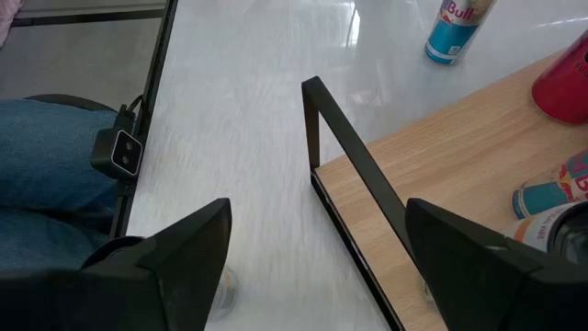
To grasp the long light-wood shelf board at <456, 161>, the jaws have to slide right.
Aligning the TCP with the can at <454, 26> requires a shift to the right.
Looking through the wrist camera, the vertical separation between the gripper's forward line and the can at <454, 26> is 9cm up.
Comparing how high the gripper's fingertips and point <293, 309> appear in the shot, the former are higher.
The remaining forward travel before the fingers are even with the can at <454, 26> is 28cm.
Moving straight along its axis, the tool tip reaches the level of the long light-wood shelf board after 17cm.
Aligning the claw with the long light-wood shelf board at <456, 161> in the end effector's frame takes 15cm right and 4cm down.
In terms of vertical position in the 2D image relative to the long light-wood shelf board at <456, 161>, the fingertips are further down.
